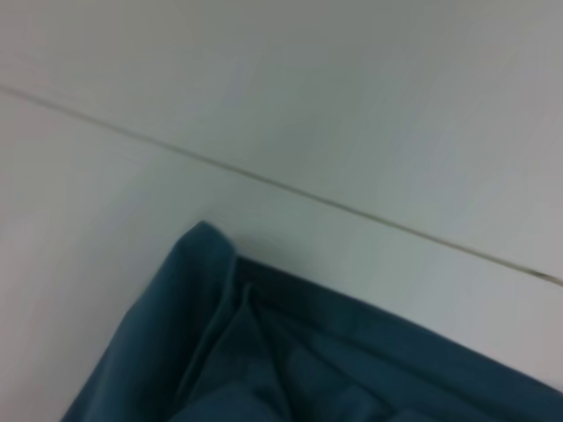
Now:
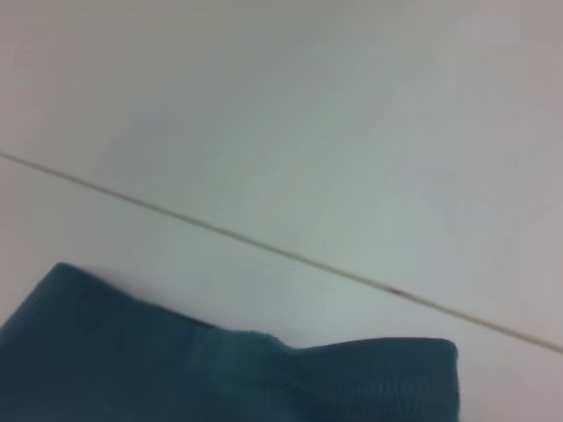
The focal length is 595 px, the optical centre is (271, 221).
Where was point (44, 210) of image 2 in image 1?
[218, 197]
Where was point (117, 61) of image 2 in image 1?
[277, 56]
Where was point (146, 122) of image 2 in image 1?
[302, 114]
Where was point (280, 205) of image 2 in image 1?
[425, 190]
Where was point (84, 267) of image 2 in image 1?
[250, 247]
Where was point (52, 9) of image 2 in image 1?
[221, 10]
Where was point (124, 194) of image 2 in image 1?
[283, 182]
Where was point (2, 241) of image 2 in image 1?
[186, 223]
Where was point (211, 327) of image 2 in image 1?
[358, 304]
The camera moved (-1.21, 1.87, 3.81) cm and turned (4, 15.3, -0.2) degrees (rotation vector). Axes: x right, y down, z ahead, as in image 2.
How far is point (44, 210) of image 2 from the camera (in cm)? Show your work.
In image 1: (218, 197)
Lens distortion: small
With the camera's turn undone = (218, 197) rotated by (-4, -15.3, 0.2) degrees = (50, 238)
Disparity in y = 238 − 210 = 28 px
Pixels from centre = 238 − 221 = 17 px
Depth = (focal length × move down − pixels from centre × move ahead) ÷ disparity = (595 × 1.87 − 17 × 3.81) ÷ 28 = (1112.65 − 64.77) ÷ 28 = 1047.88 ÷ 28 = 37.4 cm
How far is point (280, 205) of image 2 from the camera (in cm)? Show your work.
In image 1: (425, 190)
Lens distortion: small
With the camera's turn undone = (425, 190) rotated by (-4, -15.3, 0.2) degrees = (263, 232)
Disparity in y = 232 − 205 = 27 px
Pixels from centre = 232 − 221 = 11 px
Depth = (focal length × move down − pixels from centre × move ahead) ÷ disparity = (595 × 1.87 − 11 × 3.81) ÷ 27 = (1112.65 − 41.91) ÷ 27 = 1070.74 ÷ 27 = 39.7 cm
